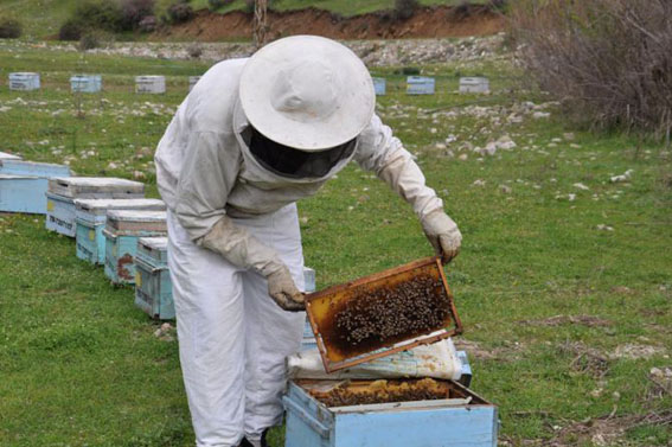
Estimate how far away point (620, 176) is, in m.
10.477
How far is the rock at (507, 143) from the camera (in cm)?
1322.7
